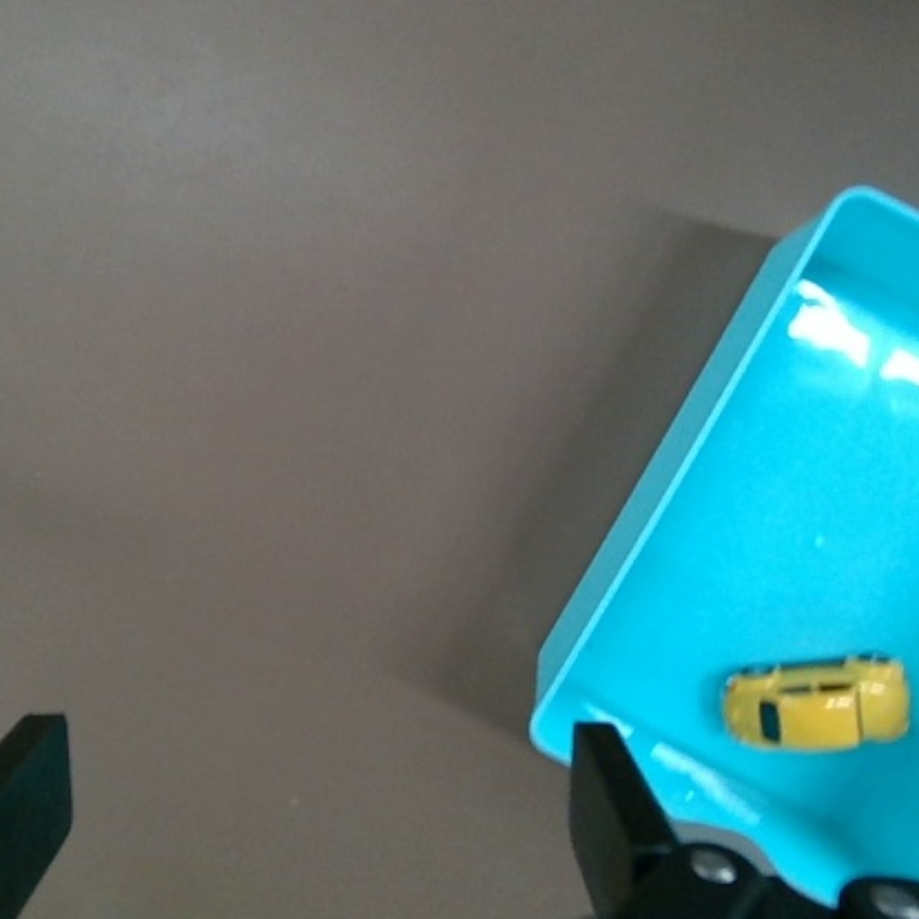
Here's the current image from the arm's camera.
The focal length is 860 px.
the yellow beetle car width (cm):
4.9
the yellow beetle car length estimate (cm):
10.3
